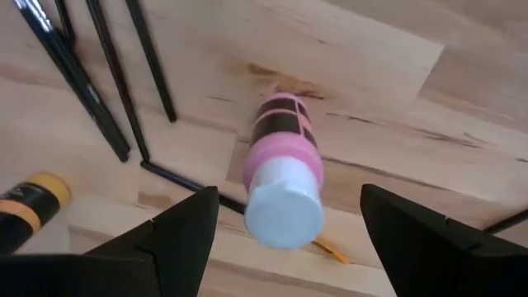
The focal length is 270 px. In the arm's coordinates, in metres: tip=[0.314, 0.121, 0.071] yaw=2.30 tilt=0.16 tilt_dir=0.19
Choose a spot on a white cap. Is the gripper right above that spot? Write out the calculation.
White cap: pixel (285, 202)
Going straight down, the gripper lands at: (294, 193)
Error right in the picture ≈ -0.003 m
Error up in the picture ≈ 0.011 m (as if seen from straight overhead; perspective puts the point's pixel below the landing spot)
Picture right, in the arm's axes = (cos(yaw), sin(yaw)) = (cos(2.30), sin(2.30)) = (-0.666, 0.746)
Picture up, in the arm's axes = (-sin(yaw), cos(yaw)) = (-0.746, -0.666)
Move = error right × picture right + error up × picture up = -0.003 × (-0.666, 0.746) + 0.011 × (-0.746, -0.666) = (-0.006, -0.010) m
New position = tip + move = (0.314, 0.121) + (-0.006, -0.010) = (0.308, 0.111) m
Distance to move = √((-0.006)² + (-0.010)²) = 0.012 m
Lined up (within 0.02 m)? 0.012 < 0.02, so yes
